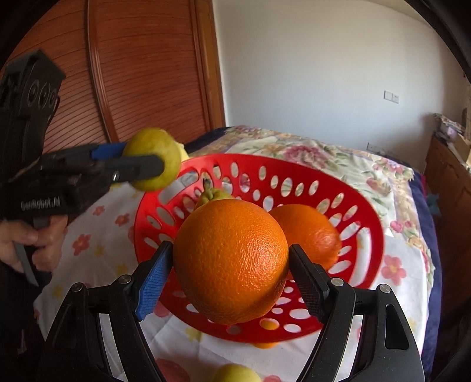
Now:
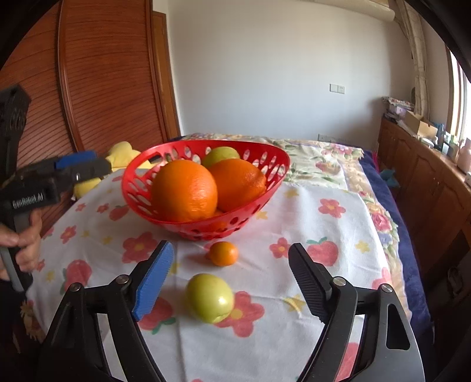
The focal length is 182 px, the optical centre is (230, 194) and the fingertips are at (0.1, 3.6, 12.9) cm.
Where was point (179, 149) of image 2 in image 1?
[223, 165]
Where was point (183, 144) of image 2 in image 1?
[230, 158]
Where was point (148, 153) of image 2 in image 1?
[180, 168]
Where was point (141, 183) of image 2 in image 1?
[166, 214]
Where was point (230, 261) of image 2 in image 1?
[269, 345]
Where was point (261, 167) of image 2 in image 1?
[331, 213]
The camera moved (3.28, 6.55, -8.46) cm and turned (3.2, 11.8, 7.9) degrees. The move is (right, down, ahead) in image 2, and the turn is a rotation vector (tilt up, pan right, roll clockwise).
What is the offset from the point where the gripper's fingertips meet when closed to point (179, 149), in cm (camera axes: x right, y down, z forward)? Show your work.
In image 1: (223, 165)
Lens distortion: too large to triangulate
Depth by eye: about 33.7 cm
Right of the camera: about -10.1 cm
Down from the camera: about -8.9 cm
Offset = (right, down, depth) - fingertips = (-10.1, -8.9, 33.7) - (0.1, 3.6, 12.9) = (-10.2, -12.5, 20.8) cm
Would closing now pinch that exact spot? no
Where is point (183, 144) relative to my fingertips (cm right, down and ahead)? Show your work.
In image 1: (230, 158)
Lens distortion: too large to triangulate
Depth by eye: about 34.1 cm
Right of the camera: about -9.3 cm
Down from the camera: about -9.8 cm
Offset = (right, down, depth) - fingertips = (-9.3, -9.8, 34.1) - (0.1, 3.6, 12.9) = (-9.4, -13.4, 21.2) cm
Would closing now pinch that exact spot? no
